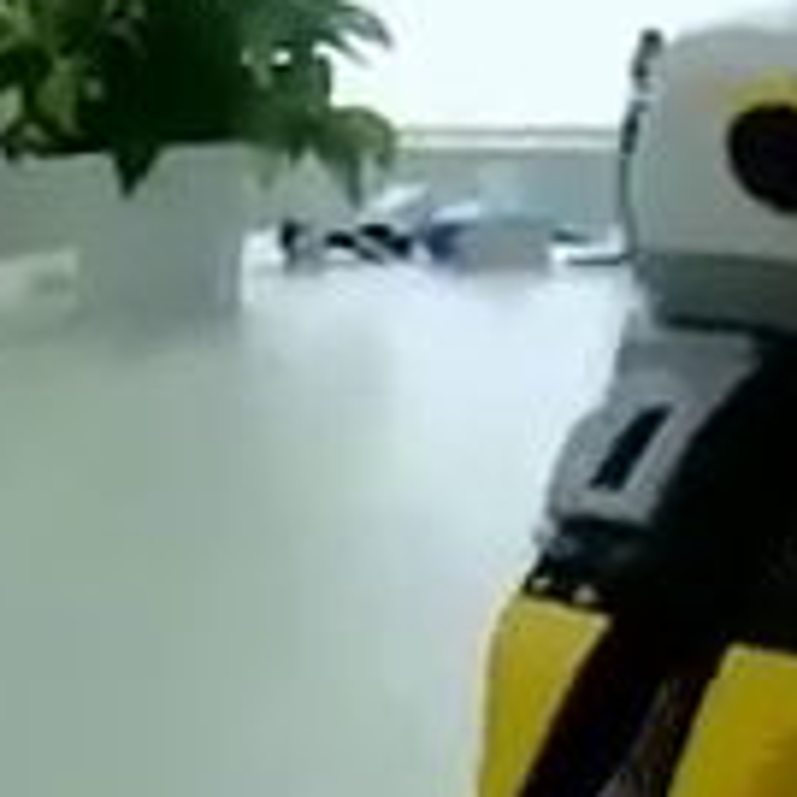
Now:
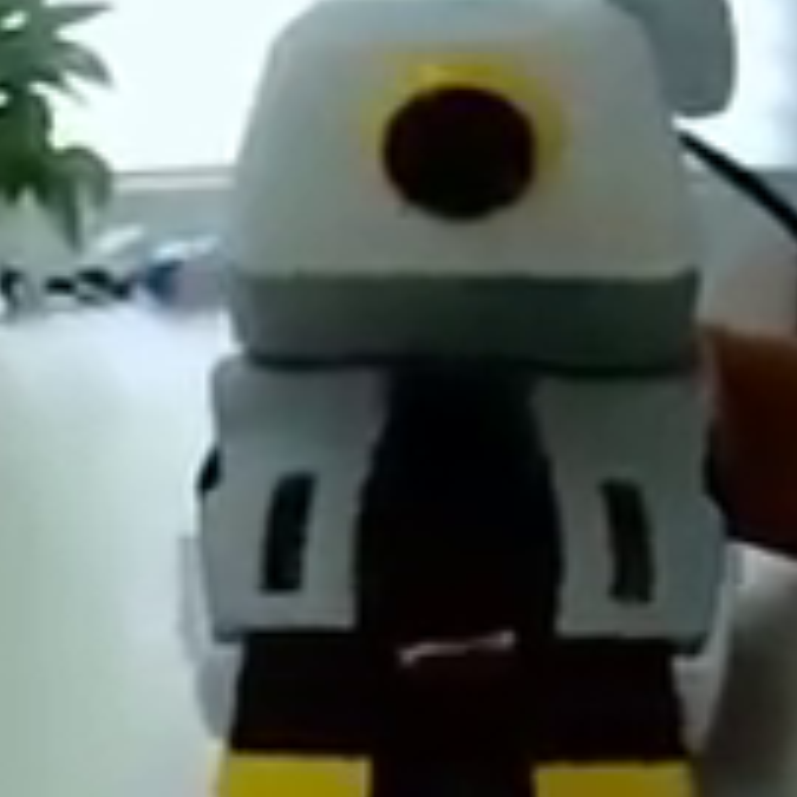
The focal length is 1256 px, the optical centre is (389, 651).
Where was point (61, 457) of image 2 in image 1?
[328, 408]
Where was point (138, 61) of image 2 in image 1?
[420, 22]
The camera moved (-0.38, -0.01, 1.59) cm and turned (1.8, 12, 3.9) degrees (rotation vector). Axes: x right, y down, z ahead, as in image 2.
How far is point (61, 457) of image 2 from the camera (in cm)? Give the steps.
Same point in image 1: (328, 408)
Lens distortion: too large to triangulate
Estimated depth ≈ 52.1 cm
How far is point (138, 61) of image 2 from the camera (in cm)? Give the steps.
Same point in image 1: (420, 22)
Lens distortion: too large to triangulate
Estimated depth ≈ 216.0 cm
